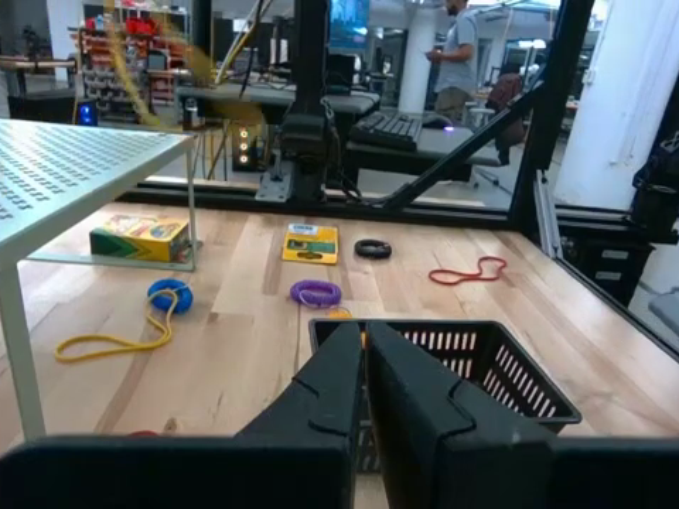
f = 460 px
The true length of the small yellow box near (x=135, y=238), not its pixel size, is 0.117 m.
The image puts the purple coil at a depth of 0.499 m.
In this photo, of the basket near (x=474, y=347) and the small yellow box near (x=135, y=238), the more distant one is the small yellow box.
